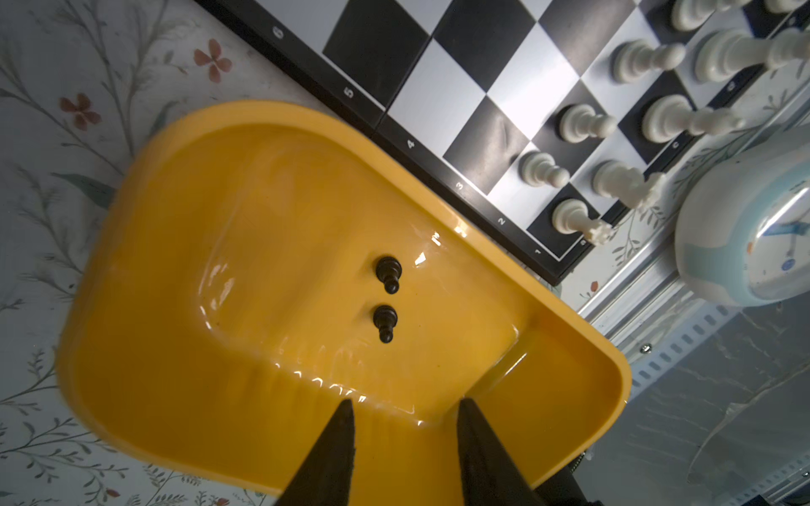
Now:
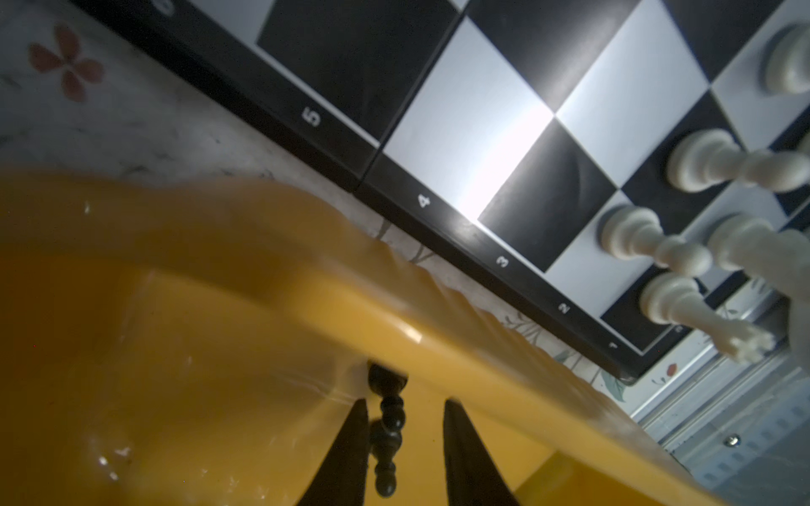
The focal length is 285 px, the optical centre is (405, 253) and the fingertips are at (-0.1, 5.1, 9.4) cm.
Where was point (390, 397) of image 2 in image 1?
[389, 275]
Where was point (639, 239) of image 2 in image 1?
[539, 171]
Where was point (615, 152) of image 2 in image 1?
[524, 118]
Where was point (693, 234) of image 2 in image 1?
[583, 173]
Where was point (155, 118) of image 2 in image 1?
[256, 92]
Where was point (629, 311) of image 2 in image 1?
[546, 226]
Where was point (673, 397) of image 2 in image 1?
[598, 311]
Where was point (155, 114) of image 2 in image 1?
[256, 90]
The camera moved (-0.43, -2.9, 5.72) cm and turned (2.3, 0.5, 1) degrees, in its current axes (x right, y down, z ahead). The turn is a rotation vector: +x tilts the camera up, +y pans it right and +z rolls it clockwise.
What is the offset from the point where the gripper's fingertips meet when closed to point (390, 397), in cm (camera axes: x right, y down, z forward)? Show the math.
Same point in image 1: (389, 275)
Lens distortion: small
Without the rotation = (389, 275) rotated by (-2.3, -0.5, -1) degrees = (387, 287)
Disparity in y = 287 - 397 = -110 px
Pixels from centre = 287 - 253 = 34 px
Depth = (focal length · move down - pixels from centre · move ahead) / disparity = (285 · (-2.9) - 34 · 5.72) / (-110) = (-826.5 - 194.48) / (-110) = -1020.98 / (-110) = 9.3 cm
Right of the camera ≈ -0.5 cm
Down from the camera ≈ 4.4 cm
Offset = (right, down, depth) - fingertips = (-0.5, 4.4, 9.3) - (-0.1, 5.1, 9.4) = (-0.4, -0.7, -0.1) cm
Between the fingers? yes
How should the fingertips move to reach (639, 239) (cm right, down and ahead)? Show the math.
Same point in image 1: (539, 171)
Lens distortion: small
Without the rotation = (539, 171) rotated by (-2.3, -0.5, -1) degrees = (533, 181)
Disparity in x = 533 - 639 = -106 px
Pixels from centre = 533 - 405 = 128 px
Depth = (focal length · move right - pixels from centre · move ahead) / disparity = (285 · (-0.43) - 128 · 5.72) / (-106) = (-122.55 - 732.16) / (-106) = -854.71 / (-106) = 8.1 cm
Right of the camera = (x - centre x) · depth / focal length = (639 - 405) · 8.1 / 285 = 6.7 cm
Down from the camera = (y - centre y) · depth / focal length = (239 - 253) · 8.1 / 285 = -0.4 cm
Offset = (right, down, depth) - fingertips = (6.7, -0.4, 8.1) - (-0.1, 5.1, 9.4) = (6.8, -5.5, -1.3) cm
Between the fingers? no
